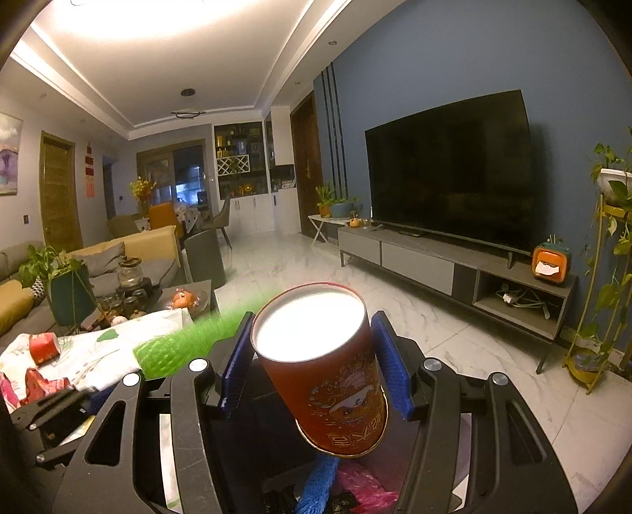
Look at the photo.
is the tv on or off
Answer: The TV looks off, its screen is black.
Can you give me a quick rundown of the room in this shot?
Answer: It's a living room with a big TV in front of a blue-grey wall, a sofa area on the left and a dining area towards the back. There are several potted plants around. In the foreground, a black gripper with blue pads is holding a cup over a dark bin-like container.
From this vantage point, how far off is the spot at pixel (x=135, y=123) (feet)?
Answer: 10.3ft.
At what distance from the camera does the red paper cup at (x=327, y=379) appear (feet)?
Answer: 0.3ft, roughly.
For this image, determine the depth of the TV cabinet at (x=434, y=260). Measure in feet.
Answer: The TV cabinet at (x=434, y=260) sits about 4.1ft away.
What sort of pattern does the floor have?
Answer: The floor is pale and glossy with grey marble-style veining.
